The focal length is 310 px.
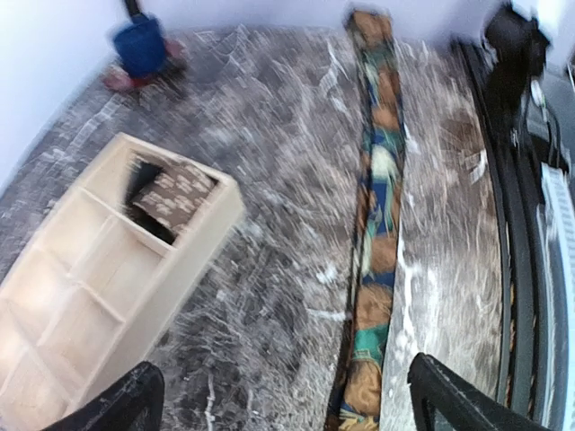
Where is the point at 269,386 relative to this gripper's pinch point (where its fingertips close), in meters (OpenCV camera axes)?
(-0.011, 0.079, 0.124)

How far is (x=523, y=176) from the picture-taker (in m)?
0.294

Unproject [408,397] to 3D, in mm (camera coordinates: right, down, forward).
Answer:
(101, 142, 199)

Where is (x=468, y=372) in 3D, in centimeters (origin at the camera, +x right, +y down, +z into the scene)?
(15.7, 12.9, 20.1)

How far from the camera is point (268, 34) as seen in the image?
0.506 metres

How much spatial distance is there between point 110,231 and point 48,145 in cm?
32.3

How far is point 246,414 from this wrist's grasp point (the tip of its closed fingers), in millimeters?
154

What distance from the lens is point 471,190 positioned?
0.955 ft

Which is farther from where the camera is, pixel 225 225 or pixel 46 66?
pixel 46 66

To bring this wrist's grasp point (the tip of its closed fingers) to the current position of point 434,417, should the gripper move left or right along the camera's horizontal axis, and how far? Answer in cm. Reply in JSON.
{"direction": "right", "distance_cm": 4.7}

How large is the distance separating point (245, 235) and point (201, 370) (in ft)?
0.425

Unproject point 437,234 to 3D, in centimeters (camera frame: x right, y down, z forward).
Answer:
(15.2, 1.7, 27.0)

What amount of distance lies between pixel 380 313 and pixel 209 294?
0.145 m

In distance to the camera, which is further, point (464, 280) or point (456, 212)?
point (456, 212)

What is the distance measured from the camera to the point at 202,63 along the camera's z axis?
1.543 ft

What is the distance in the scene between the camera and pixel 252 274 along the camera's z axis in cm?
26.9

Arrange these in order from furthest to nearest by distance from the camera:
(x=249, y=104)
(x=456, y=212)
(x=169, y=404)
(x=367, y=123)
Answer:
1. (x=249, y=104)
2. (x=367, y=123)
3. (x=456, y=212)
4. (x=169, y=404)

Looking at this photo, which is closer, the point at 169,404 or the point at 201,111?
the point at 169,404

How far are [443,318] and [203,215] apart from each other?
0.719 ft

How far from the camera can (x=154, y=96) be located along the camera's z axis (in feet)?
1.422

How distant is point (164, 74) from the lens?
0.466m

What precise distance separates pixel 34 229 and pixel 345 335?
399mm

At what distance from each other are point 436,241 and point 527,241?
0.376ft

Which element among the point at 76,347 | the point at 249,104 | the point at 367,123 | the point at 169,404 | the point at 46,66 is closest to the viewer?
the point at 169,404

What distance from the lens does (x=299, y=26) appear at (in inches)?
22.32

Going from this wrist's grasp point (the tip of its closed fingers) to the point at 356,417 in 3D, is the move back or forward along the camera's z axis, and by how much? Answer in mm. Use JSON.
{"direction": "forward", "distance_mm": 88}

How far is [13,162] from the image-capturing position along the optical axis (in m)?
0.408
